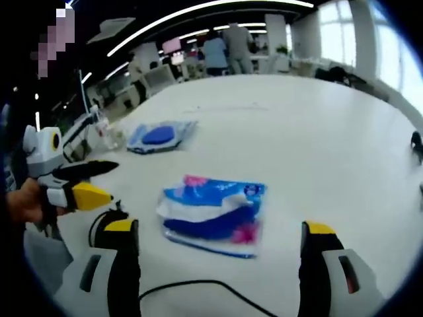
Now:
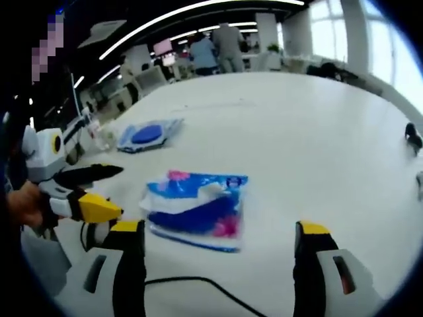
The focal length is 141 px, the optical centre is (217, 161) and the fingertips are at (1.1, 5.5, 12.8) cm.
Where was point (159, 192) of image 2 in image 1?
[176, 198]
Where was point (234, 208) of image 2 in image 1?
[254, 216]
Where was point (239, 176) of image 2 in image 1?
[256, 184]
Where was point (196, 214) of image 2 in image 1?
[216, 223]
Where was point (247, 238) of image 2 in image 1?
[265, 244]
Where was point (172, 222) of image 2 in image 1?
[190, 229]
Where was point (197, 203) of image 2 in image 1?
[220, 212]
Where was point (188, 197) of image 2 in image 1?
[208, 205]
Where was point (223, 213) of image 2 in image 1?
[242, 221]
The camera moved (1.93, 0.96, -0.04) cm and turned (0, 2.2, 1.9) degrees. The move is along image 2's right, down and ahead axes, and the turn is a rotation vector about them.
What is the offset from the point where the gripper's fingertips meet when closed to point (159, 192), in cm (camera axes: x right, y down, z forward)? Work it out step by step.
Same point in image 1: (176, 198)
Lens distortion: too large to triangulate
Estimated depth ≈ 17.6 cm
Right of the camera ≈ -7.9 cm
Down from the camera ≈ 4.3 cm
Offset = (right, down, depth) - fingertips = (-7.9, 4.3, 17.6) - (1.1, 5.5, 12.8) = (-9.0, -1.2, 4.8) cm
Between the fingers? no
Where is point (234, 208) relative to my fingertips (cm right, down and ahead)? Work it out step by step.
Same point in image 1: (254, 216)
Lens distortion: too large to triangulate
Estimated depth ≈ 14.7 cm
Right of the camera ≈ 1.8 cm
Down from the camera ≈ 5.2 cm
Offset = (right, down, depth) - fingertips = (1.8, 5.2, 14.7) - (1.1, 5.5, 12.8) = (0.7, -0.3, 1.9) cm
Between the fingers? no
